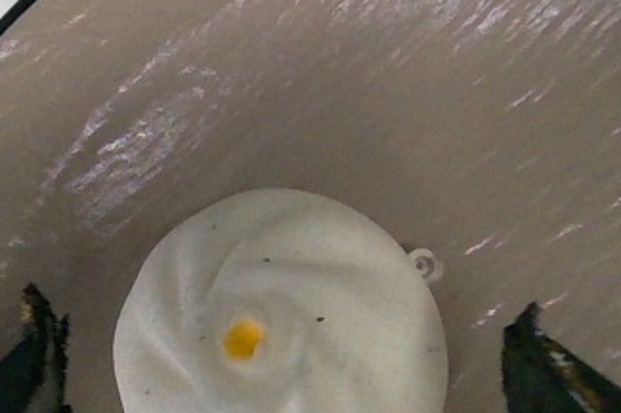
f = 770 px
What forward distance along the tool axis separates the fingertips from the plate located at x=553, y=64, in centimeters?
around 6.1 centimeters
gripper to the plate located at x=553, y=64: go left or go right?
right
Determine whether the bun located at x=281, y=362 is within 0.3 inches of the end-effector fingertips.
no
